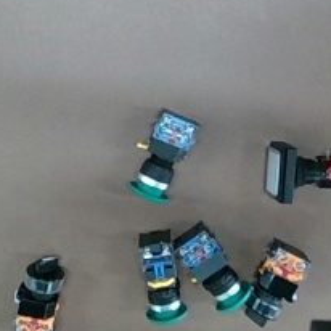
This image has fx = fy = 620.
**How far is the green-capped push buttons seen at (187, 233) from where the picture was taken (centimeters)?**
Around 57.8 centimeters.

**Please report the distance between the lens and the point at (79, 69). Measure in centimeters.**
Around 54.8 centimeters.

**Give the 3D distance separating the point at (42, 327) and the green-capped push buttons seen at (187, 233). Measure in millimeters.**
Around 154 millimeters.

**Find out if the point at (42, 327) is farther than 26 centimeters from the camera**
Yes.

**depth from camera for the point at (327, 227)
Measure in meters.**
Around 0.590 meters.

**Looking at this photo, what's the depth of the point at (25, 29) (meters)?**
Around 0.538 meters.

